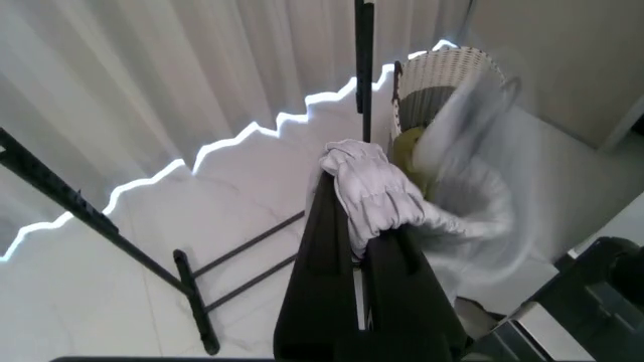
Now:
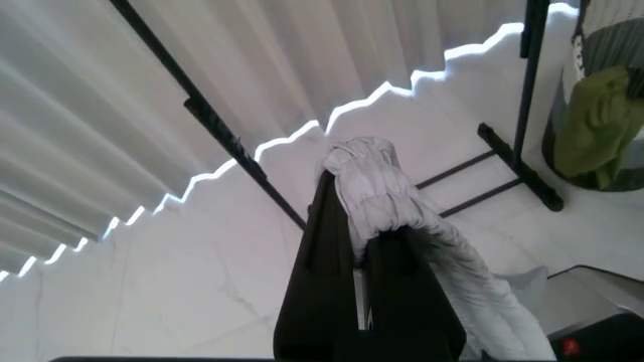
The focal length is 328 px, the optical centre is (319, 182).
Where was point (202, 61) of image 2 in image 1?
[35, 96]
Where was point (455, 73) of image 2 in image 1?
[316, 117]
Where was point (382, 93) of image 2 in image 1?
[250, 132]
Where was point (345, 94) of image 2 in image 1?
[212, 133]
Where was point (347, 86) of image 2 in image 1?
[213, 126]
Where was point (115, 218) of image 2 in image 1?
out of view
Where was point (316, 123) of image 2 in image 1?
[182, 162]
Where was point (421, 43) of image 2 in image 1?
[283, 89]
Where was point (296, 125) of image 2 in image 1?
[159, 164]
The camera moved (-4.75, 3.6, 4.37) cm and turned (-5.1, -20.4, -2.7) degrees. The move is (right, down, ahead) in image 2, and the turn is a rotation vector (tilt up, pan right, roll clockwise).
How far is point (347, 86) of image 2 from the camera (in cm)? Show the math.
Same point in image 1: (213, 126)
Lens distortion: small
Without the rotation = (213, 126) rotated by (5.1, 20.4, 2.7) degrees = (336, 96)
Shift in x = 336 - 347 = -11 px
Pixels from centre = 336 - 319 = 17 px
Depth = (focal length × move right - pixels from centre × move ahead) / shift = (328 × (-4.75) - 17 × 4.37) / (-11) = (-1558 - 74.29) / (-11) = -1632.29 / (-11) = 148.4 cm
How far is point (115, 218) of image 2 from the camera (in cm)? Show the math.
Same point in image 1: out of view, so can't triangulate
Estimated depth ≈ 162.8 cm
